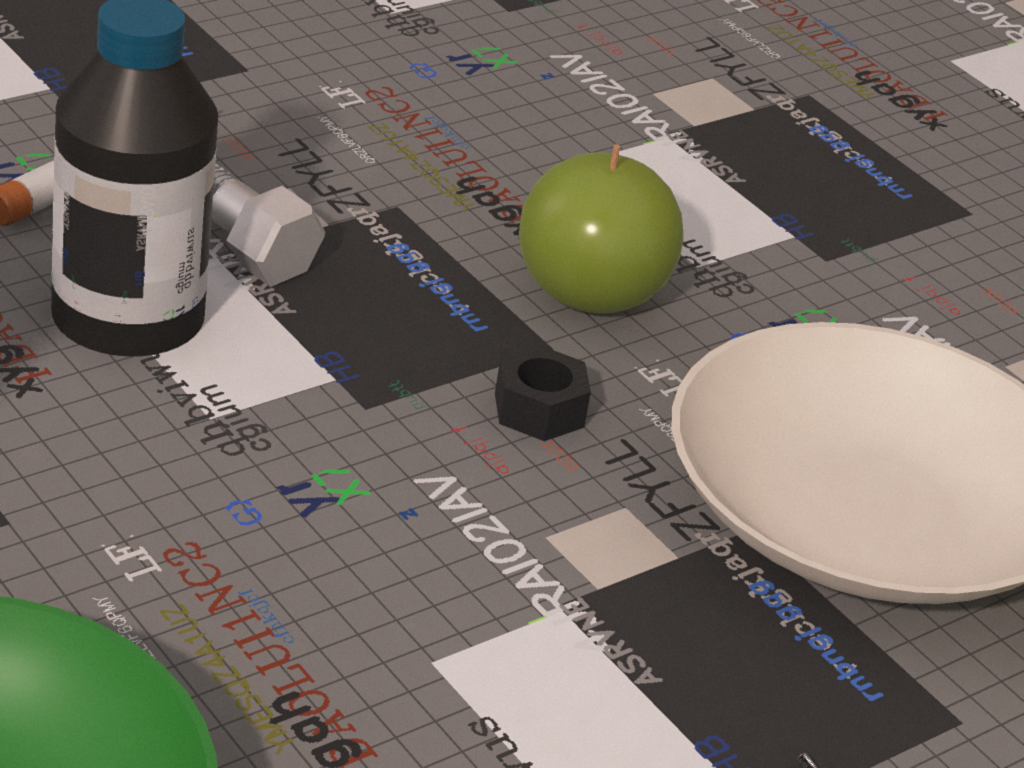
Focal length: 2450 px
Operator: What is the true 3D distance from the bowl seen at 861,459 to the bottle seen at 133,188, in cm?
Robot: 28.4 cm.
Operator: What is the true 3D distance from the nut seen at 542,393 to the spot at pixel 797,412, in cm?
Robot: 10.0 cm.
Operator: What is the true 3D distance from the bolt seen at 266,228 to the spot at pixel 840,431, in cm?
Robot: 23.2 cm.
Operator: What is the true 3D distance from the spot at pixel 548,131 to the spot at pixel 850,142, in cm?
Robot: 13.9 cm.
Operator: What is the true 3D distance from the spot at pixel 419,40 to the spot at pixel 116,691, in cm?
Robot: 47.3 cm.
Operator: What's the camera's distance to the nut seen at 542,393, in cm?
Robot: 89.6 cm.
Operator: distance camera the bottle seen at 133,188
Answer in cm.
Robot: 86.6 cm.
